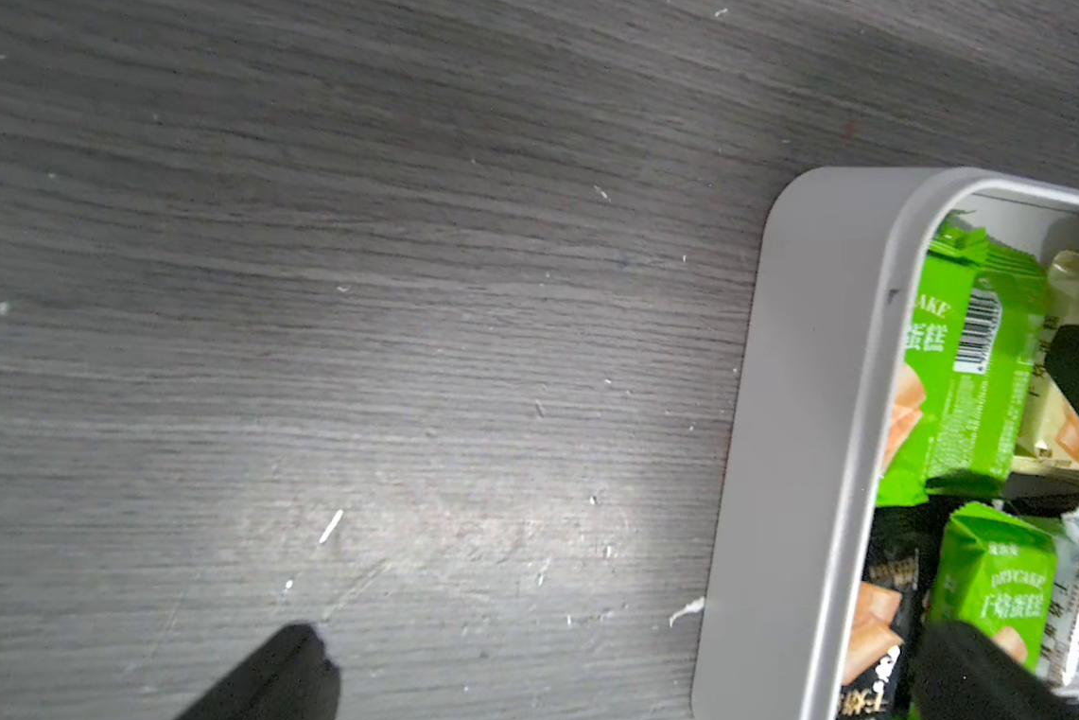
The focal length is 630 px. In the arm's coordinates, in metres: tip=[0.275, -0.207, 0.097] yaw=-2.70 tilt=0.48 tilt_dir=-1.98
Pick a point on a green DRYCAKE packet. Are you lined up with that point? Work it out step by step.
Green DRYCAKE packet: pixel (997, 562)
Going straight down, the gripper lands at: (490, 461)
Error right in the picture ≈ 0.152 m
Error up in the picture ≈ -0.041 m
Picture right, in the arm's axes = (cos(yaw), sin(yaw)) = (cos(-2.70), sin(-2.70)) = (-0.904, -0.427)
Picture up, in the arm's axes = (-sin(yaw), cos(yaw)) = (0.427, -0.904)
Move = error right × picture right + error up × picture up = 0.152 × (-0.904, -0.427) + (-0.041) × (0.427, -0.904) = (-0.155, -0.028) m
New position = tip + move = (0.275, -0.207) + (-0.155, -0.028) = (0.120, -0.235) m
Length of the move = √((-0.155)² + (-0.028)²) = 0.158 m
Lined up (within 0.02 m)? 0.158 ≥ 0.02, so no
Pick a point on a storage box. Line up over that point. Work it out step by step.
Storage box: pixel (852, 222)
Going straight down, the gripper lands at: (490, 461)
Error right in the picture ≈ 0.081 m
Error up in the picture ≈ 0.060 m
Picture right, in the arm's axes = (cos(yaw), sin(yaw)) = (cos(-2.70), sin(-2.70)) = (-0.904, -0.427)
Picture up, in the arm's axes = (-sin(yaw), cos(yaw)) = (0.427, -0.904)
Move = error right × picture right + error up × picture up = 0.081 × (-0.904, -0.427) + 0.060 × (0.427, -0.904) = (-0.048, -0.089) m
New position = tip + move = (0.275, -0.207) + (-0.048, -0.089) = (0.227, -0.296) m
Length of the move = √((-0.048)² + (-0.089)²) = 0.101 m
Lined up before moving (within 0.02 m)? 0.101 ≥ 0.02, so no
